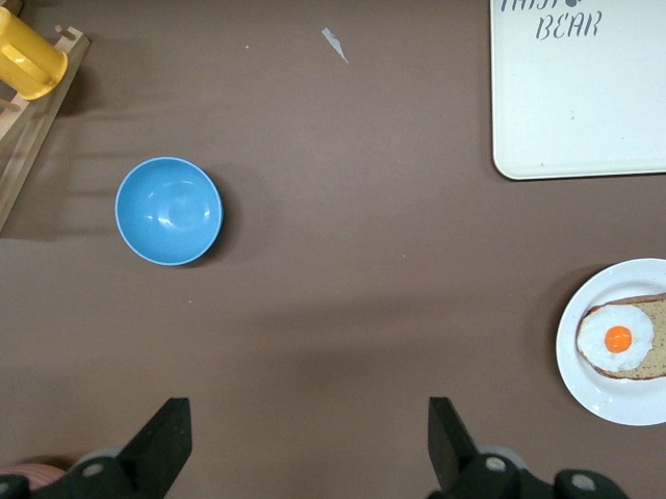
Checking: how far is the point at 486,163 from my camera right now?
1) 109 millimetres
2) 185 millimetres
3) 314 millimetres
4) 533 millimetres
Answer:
4
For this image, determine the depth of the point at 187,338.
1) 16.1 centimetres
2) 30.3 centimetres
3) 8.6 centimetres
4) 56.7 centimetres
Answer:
4
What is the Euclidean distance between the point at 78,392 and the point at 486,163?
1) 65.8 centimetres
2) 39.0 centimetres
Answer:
1
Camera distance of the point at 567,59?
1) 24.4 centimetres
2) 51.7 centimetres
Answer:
2
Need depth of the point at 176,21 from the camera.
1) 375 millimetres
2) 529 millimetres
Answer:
2
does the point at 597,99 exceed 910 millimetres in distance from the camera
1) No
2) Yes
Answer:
1
